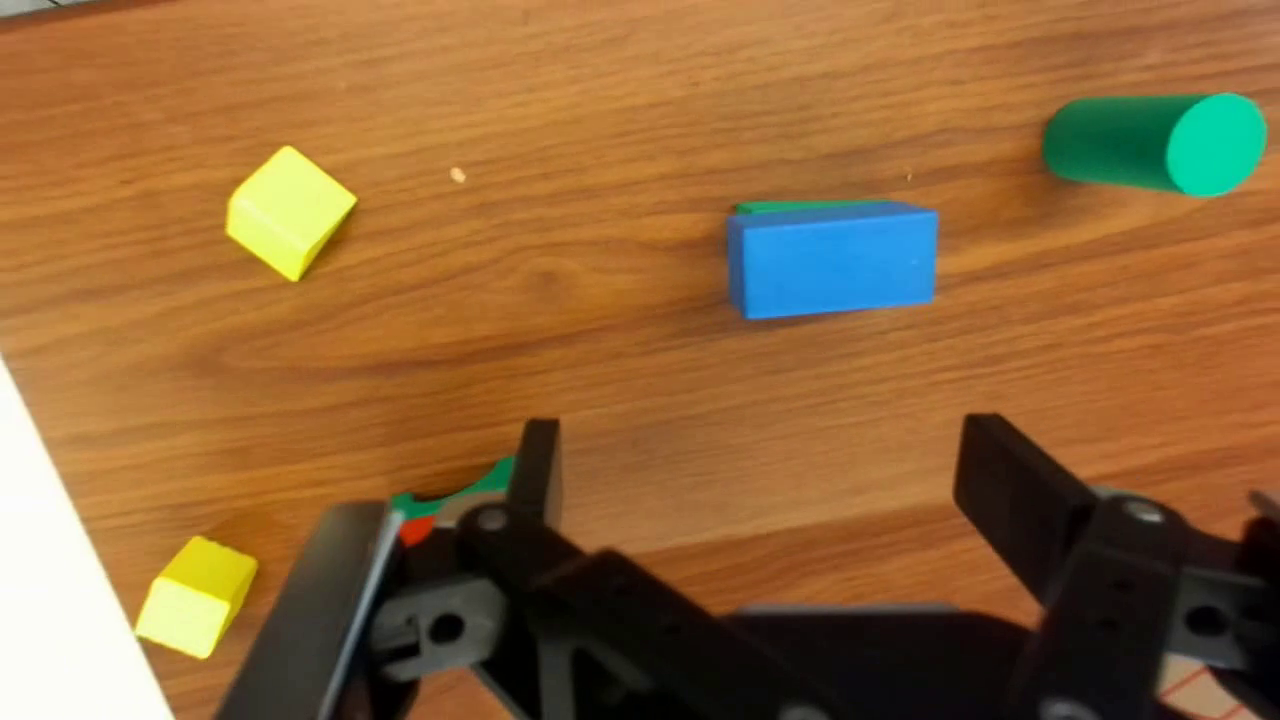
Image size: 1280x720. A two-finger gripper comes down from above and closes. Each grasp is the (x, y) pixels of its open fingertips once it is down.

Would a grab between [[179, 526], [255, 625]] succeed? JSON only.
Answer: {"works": true}

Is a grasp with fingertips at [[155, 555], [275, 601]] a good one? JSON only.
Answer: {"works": true}

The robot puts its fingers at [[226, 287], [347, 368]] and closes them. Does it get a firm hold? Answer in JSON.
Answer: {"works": false, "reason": "misses"}

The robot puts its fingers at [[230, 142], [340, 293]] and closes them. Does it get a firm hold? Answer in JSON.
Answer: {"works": true}

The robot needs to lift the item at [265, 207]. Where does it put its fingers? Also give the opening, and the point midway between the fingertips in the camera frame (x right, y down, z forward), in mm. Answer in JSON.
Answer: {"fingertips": [[228, 167], [353, 259]], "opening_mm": 53, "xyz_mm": [-130, -55, 274]}

